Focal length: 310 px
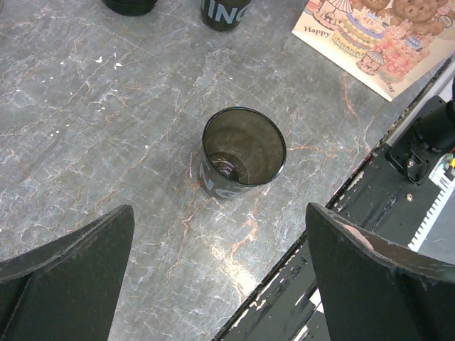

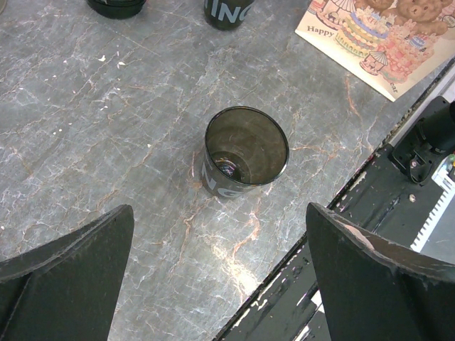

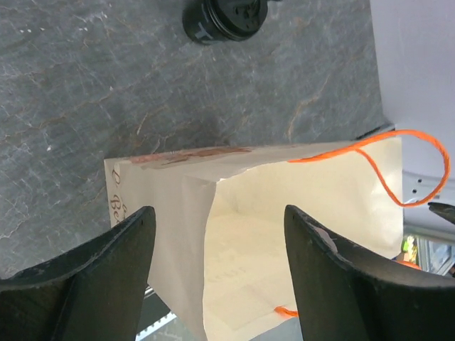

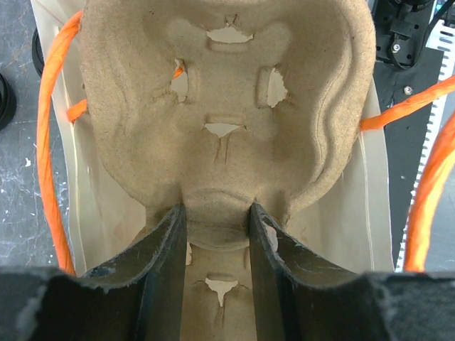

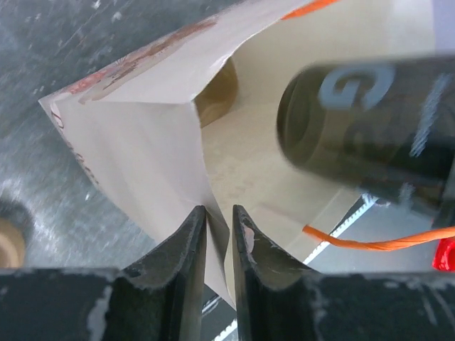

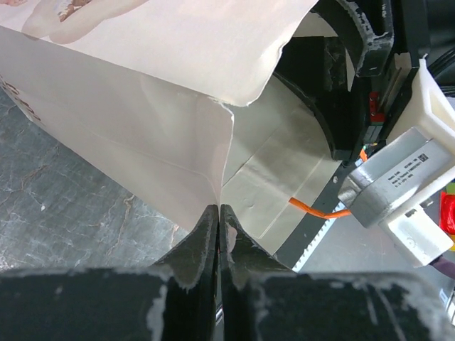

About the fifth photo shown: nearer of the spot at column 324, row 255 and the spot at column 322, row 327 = spot at column 322, row 327
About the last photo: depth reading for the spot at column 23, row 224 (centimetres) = 28.6
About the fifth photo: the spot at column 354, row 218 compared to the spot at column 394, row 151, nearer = spot at column 394, row 151
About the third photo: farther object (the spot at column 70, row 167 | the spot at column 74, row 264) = spot at column 70, row 167
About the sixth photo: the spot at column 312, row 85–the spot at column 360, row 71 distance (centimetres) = 9.6
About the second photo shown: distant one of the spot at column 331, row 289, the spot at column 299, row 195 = spot at column 299, row 195
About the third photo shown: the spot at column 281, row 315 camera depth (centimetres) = 22.6
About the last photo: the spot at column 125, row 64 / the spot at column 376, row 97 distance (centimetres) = 13.8
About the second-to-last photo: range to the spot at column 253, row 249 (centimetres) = 9.0
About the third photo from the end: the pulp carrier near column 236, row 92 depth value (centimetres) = 15.4
